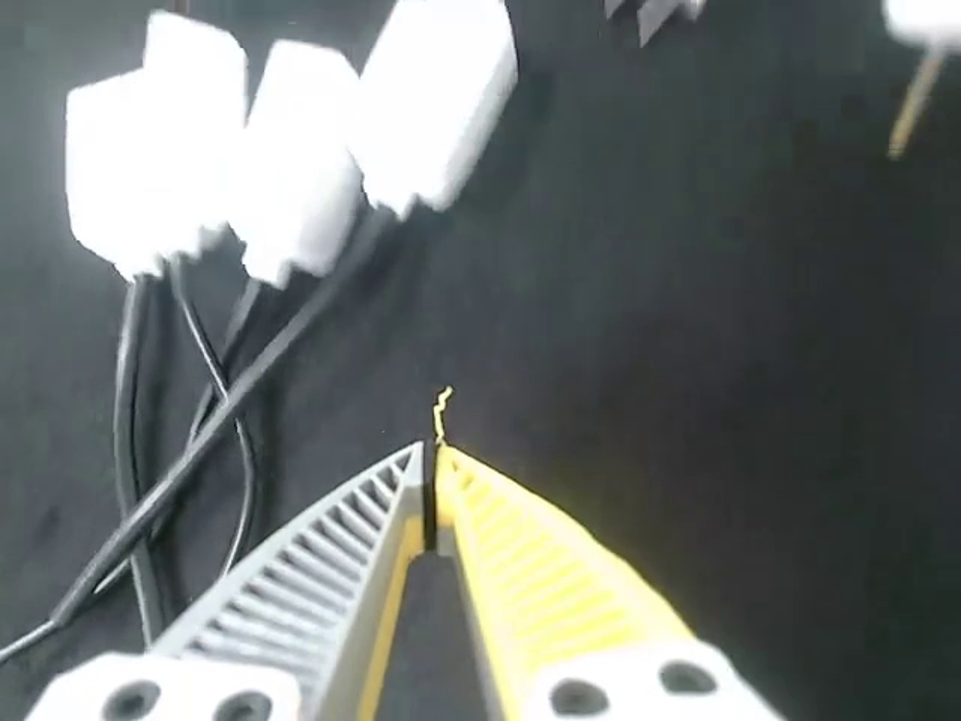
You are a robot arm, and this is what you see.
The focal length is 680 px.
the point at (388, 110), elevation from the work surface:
21 millimetres
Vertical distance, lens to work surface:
169 millimetres
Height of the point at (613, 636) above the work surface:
80 millimetres
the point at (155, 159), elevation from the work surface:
20 millimetres
